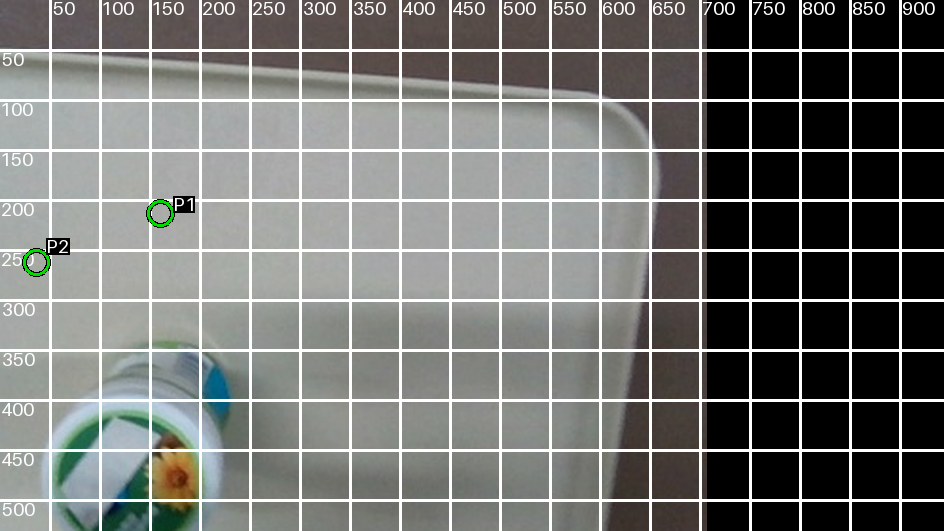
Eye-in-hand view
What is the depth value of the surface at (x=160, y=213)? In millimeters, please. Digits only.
286
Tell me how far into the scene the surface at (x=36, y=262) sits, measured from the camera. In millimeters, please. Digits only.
283
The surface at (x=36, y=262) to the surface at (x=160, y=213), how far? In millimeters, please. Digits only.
54
